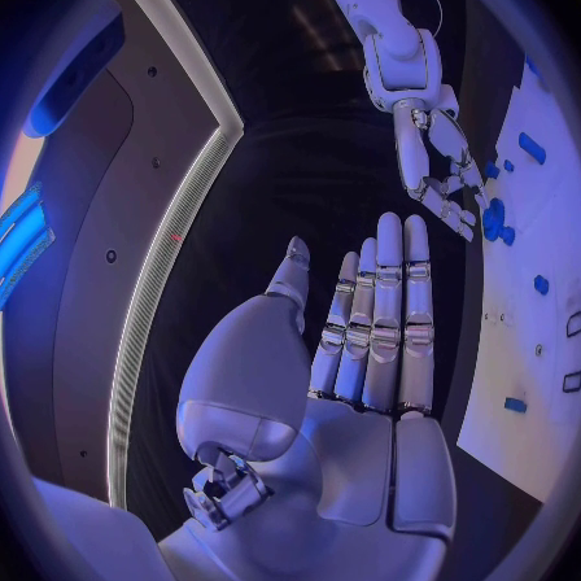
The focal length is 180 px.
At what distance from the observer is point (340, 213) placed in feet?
2.16

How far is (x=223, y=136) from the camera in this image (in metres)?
1.20

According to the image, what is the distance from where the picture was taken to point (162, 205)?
1.00 metres

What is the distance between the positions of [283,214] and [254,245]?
0.569 feet

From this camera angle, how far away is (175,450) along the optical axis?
25.92 inches

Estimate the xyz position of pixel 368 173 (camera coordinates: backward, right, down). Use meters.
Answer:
(-0.657, 0.336, -0.412)

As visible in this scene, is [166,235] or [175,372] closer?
[175,372]

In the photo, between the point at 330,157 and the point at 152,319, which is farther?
the point at 152,319

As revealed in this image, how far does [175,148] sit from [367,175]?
50.38 inches

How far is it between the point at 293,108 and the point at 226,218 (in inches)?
32.67

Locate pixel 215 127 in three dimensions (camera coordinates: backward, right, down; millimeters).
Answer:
(-1137, -618, -1061)

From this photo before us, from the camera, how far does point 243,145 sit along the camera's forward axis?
1201 millimetres

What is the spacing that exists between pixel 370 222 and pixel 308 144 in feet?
1.87

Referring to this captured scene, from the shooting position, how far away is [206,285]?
0.87 meters

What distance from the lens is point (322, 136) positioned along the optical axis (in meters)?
0.84

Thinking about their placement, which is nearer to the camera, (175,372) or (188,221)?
(175,372)

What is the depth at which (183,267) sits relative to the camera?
40.40 inches

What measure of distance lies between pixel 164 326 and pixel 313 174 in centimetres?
112.7

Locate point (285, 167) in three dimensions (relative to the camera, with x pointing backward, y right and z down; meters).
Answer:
(-0.877, -0.029, -0.535)

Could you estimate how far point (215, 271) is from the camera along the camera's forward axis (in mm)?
864

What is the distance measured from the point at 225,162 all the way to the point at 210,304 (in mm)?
988
